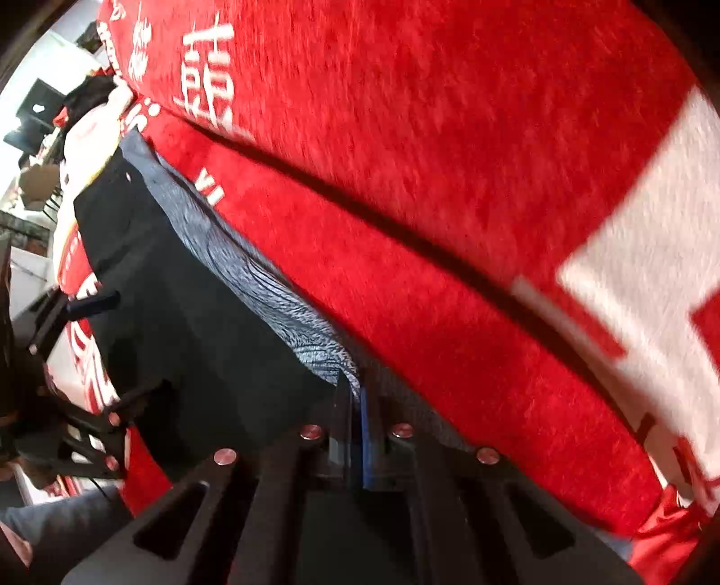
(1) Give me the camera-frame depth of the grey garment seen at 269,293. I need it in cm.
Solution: 17.0 centimetres
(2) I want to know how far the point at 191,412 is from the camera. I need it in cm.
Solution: 17.0 centimetres
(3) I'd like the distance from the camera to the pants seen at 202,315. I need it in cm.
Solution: 18.9 centimetres
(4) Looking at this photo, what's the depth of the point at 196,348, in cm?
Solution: 18.2 centimetres
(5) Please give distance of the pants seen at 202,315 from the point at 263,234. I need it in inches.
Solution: 3.1 inches
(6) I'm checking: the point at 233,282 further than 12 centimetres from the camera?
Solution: Yes
